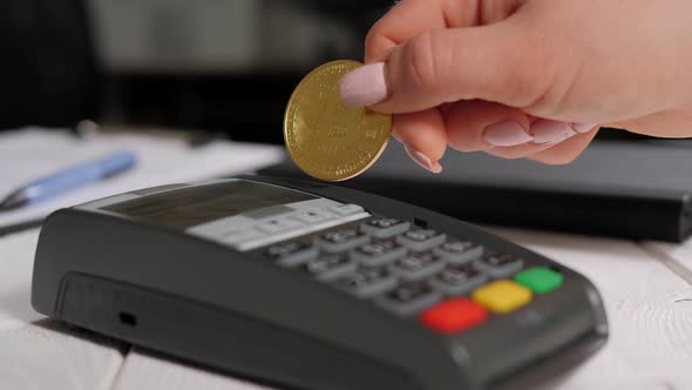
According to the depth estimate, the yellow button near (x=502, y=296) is 30.8 centimeters from the camera.
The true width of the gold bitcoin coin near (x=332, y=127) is 3.7 centimeters.
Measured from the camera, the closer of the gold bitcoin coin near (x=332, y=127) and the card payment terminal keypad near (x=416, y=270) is the card payment terminal keypad.
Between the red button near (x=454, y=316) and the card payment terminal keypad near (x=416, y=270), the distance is 2.5 centimeters.
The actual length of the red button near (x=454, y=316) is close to 1.7 centimeters.
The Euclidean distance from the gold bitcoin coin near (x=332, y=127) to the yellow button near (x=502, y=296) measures 11.0 centimeters.
